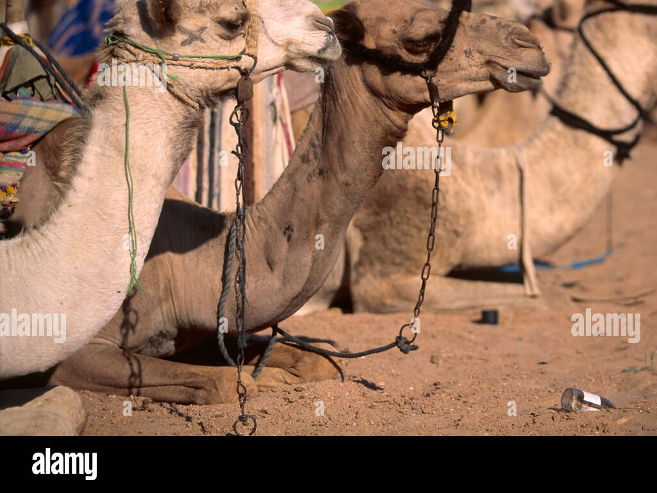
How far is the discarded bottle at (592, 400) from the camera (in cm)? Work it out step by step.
Edge pixels: (560, 402), (616, 406)
True size ≈ 24.9 cm
Size in the image = sqrt((616 - 560)^2 + (406 - 402)^2) = 56 px
Focal length ≈ 910 px
Depth = focal length * true size / size in the image = 910 * 24.9 / 56 = 404.6 cm
